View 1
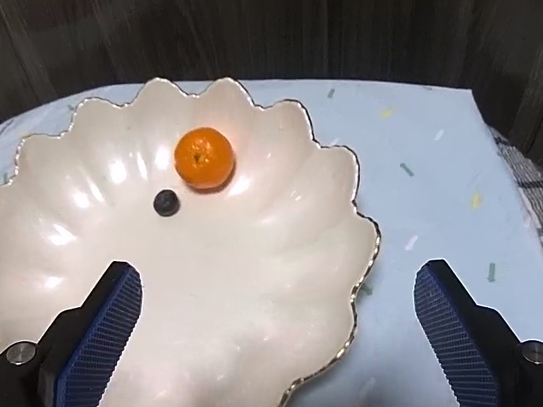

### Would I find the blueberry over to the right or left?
left

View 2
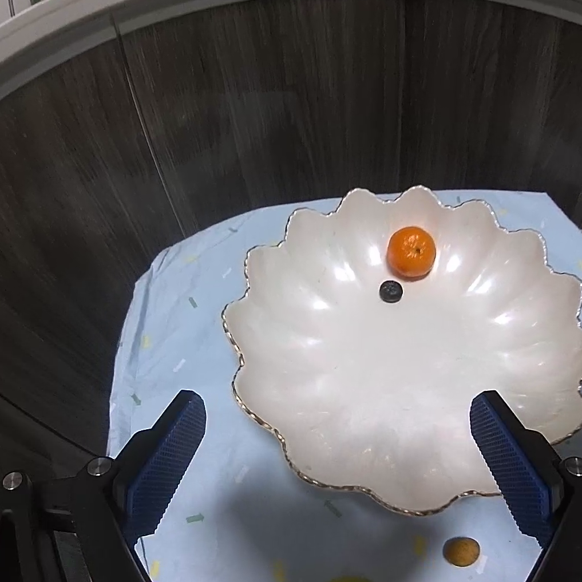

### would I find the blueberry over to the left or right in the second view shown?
right

